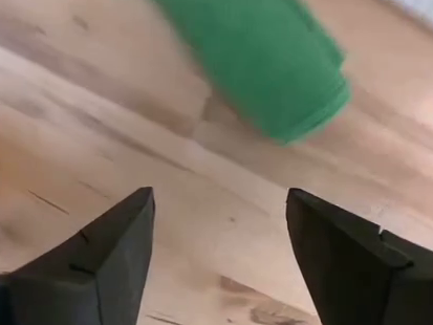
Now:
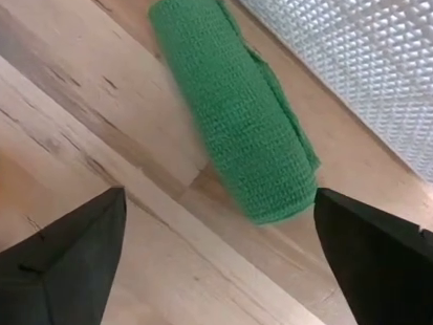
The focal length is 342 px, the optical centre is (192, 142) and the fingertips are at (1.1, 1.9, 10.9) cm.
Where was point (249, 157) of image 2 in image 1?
[257, 71]
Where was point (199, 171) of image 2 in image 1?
[206, 100]
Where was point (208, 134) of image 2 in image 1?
[207, 57]
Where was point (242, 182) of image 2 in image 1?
[256, 101]
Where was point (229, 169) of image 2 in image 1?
[238, 89]
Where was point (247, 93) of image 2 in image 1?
out of view
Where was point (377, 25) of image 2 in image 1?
out of view
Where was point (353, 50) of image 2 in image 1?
out of view
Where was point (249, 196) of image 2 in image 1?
[266, 114]
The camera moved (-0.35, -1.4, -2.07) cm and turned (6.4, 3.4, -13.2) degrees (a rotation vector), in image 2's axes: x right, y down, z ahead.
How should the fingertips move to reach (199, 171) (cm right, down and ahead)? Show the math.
In image 1: (206, 100)
Lens distortion: small
Without the rotation = (206, 100) rotated by (-6.4, -3.4, 13.2) degrees = (191, 140)
Parallax in y = 140 - 171 = -31 px
Pixels from centre = 140 - 142 = -2 px
Depth = (focal length * move down - pixels from centre * move ahead) / parallax = (342 * (-1.4) - (-2) * (-2.07)) / (-31) = (-478.8 - 4.14) / (-31) = -482.94 / (-31) = 15.6 cm
Right of the camera = (x - centre x) * depth / focal length = (199 - 192) * 15.6 / 342 = 0.3 cm
Down from the camera = (y - centre y) * depth / focal length = (171 - 142) * 15.6 / 342 = 1.3 cm
From the fingertips = (right, down, depth) - fingertips = (0.3, 1.3, 15.6) - (1.1, 1.9, 10.9) = (-0.8, -0.6, 4.7) cm
Would the fingertips close on that exact spot? no
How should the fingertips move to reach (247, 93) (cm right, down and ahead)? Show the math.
In image 1: out of view, so can't triangulate
Depth by eye: about 13.6 cm
Right of the camera = (x - centre x) * depth / focal length = (247 - 192) * 13.6 / 342 = 2.2 cm
Down from the camera = (y - centre y) * depth / focal length = (93 - 142) * 13.6 / 342 = -1.9 cm
From the fingertips = (right, down, depth) - fingertips = (2.2, -1.9, 13.6) - (1.1, 1.9, 10.9) = (1.1, -3.8, 2.7) cm
Would the fingertips close on that exact spot? no
